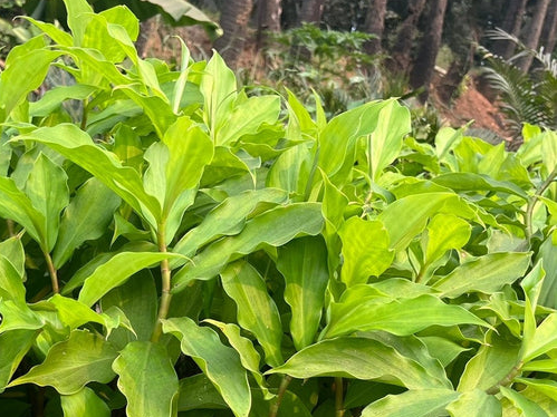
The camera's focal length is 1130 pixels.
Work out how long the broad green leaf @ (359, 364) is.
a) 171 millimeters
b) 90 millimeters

a)

